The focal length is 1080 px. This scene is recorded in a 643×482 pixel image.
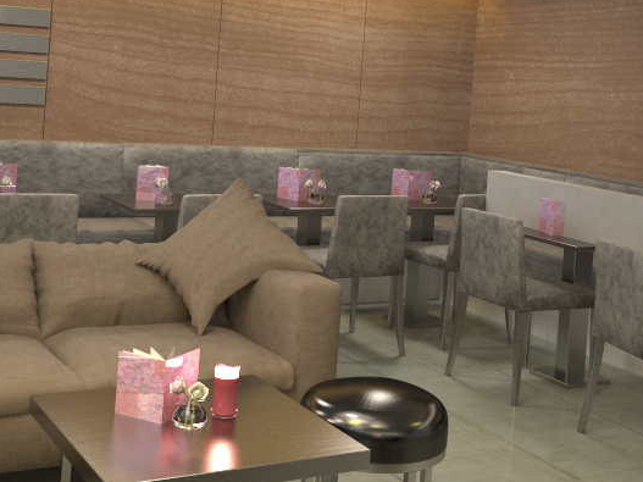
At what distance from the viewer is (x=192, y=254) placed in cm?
375

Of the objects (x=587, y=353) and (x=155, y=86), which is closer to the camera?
(x=587, y=353)

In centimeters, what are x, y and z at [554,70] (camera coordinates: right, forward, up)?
(138, 630, 101)

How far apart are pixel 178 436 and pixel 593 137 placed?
396 cm

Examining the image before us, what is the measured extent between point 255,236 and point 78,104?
236cm

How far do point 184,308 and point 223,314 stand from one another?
0.16 metres

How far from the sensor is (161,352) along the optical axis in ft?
11.4

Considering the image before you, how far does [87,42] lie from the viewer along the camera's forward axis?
5.72 m

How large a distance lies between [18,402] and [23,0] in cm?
299

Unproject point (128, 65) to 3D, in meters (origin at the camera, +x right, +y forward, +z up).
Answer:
(-1.06, 5.86, 0.96)

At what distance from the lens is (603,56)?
5.95 meters

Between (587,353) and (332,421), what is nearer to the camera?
(332,421)

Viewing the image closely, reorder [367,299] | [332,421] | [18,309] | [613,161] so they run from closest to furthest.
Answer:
[332,421] → [18,309] → [613,161] → [367,299]

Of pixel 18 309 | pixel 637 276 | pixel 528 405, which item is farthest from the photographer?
pixel 528 405

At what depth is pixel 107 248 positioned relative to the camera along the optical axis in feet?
12.5

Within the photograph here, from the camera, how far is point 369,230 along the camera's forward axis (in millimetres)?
5007

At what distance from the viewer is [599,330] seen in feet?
13.6

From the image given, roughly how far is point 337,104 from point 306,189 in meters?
1.20

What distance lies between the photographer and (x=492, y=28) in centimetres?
680

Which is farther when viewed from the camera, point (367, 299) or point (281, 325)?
point (367, 299)

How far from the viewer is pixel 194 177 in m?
5.97

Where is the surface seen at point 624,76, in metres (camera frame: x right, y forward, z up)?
(1.66, 5.81, 0.90)

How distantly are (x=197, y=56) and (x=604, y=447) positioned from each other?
315 cm
